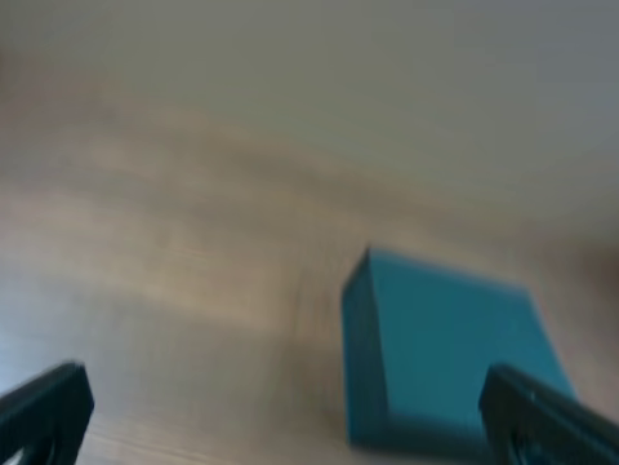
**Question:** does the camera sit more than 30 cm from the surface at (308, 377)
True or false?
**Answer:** true

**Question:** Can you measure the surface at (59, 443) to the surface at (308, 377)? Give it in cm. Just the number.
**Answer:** 34.5

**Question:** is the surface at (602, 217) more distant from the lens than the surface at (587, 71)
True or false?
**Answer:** true

